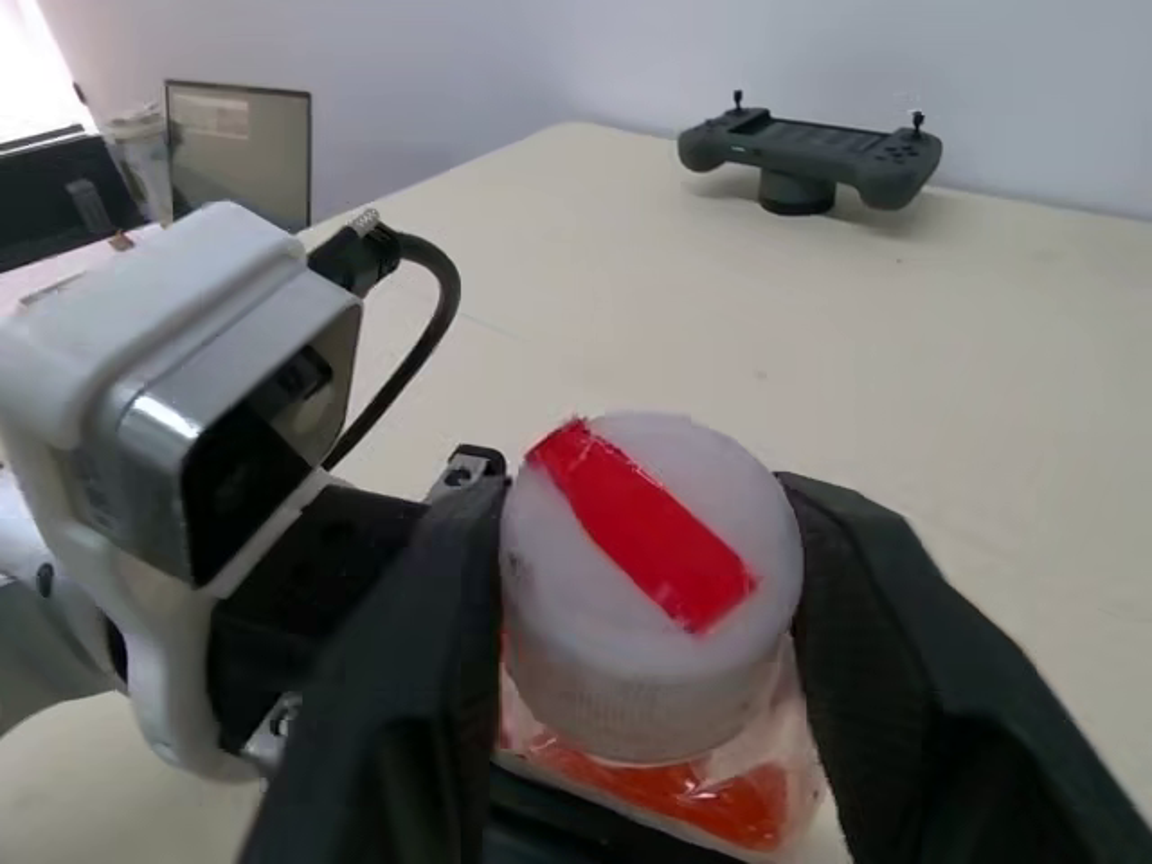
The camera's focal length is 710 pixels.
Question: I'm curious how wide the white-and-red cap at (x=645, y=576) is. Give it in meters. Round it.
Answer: Something like 0.03 m.

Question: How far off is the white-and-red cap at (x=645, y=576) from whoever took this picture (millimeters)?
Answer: Around 80 mm.

